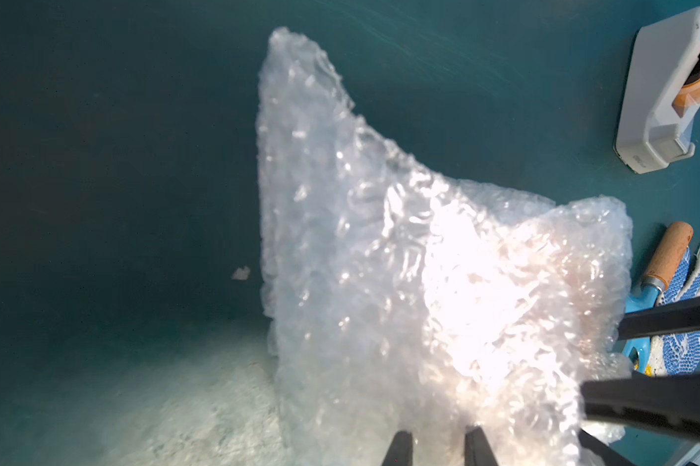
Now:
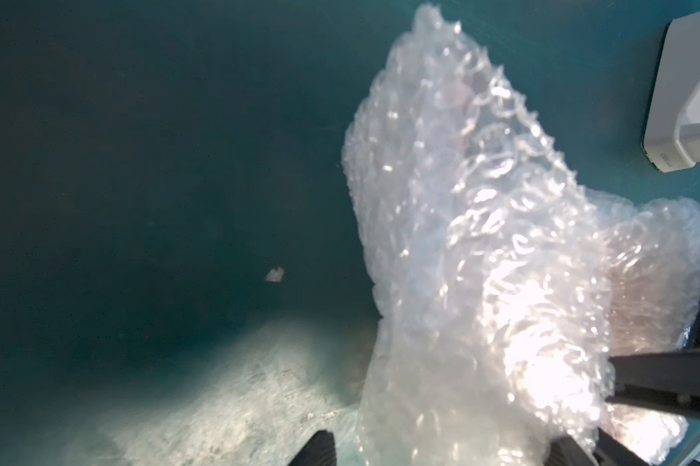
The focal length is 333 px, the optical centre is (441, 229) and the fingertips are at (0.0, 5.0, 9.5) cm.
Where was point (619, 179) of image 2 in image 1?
[592, 181]
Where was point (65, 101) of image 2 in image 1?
[46, 120]
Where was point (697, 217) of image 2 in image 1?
[612, 214]
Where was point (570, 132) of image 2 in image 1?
[538, 138]
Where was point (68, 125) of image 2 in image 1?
[49, 141]
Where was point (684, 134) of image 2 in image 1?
[653, 136]
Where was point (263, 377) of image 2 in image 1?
[231, 369]
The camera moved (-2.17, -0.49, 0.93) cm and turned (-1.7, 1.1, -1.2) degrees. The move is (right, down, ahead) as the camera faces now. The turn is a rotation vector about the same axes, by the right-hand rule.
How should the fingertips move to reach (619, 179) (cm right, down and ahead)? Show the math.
Same point in image 1: (592, 181)
Lens distortion: small
Corrected for the turn = (592, 181) rotated by (1.7, -1.1, 1.2) degrees = (586, 174)
Parallax in x = 586 - 619 = -33 px
Pixels from centre = 586 - 441 = 145 px
Depth = (focal length · move right - pixels from centre · move ahead) / parallax = (333 · (-2.17) - 145 · 0.93) / (-33) = (-722.61 - 134.85) / (-33) = -857.46 / (-33) = 26.0 cm
Right of the camera ≈ 14.0 cm
Down from the camera ≈ -3.7 cm
Offset = (right, down, depth) - fingertips = (14.0, -3.7, 26.0) - (0.0, 5.0, 9.5) = (14.0, -8.7, 16.5) cm
Between the fingers? no
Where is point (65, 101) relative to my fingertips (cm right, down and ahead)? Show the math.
Same point in image 1: (46, 120)
Lens distortion: small
Corrected for the turn = (46, 120) rotated by (1.7, -1.1, 1.2) degrees = (28, 98)
Parallax in x = 28 - 65 = -37 px
Pixels from centre = 28 - 441 = -413 px
Depth = (focal length · move right - pixels from centre · move ahead) / parallax = (333 · (-2.17) - (-413) · 0.93) / (-37) = (-722.61 - (-384.09)) / (-37) = -338.52 / (-37) = 9.1 cm
Right of the camera ≈ -10.3 cm
Down from the camera ≈ -3.3 cm
Offset = (right, down, depth) - fingertips = (-10.3, -3.3, 9.1) - (0.0, 5.0, 9.5) = (-10.3, -8.3, -0.4) cm
Between the fingers? no
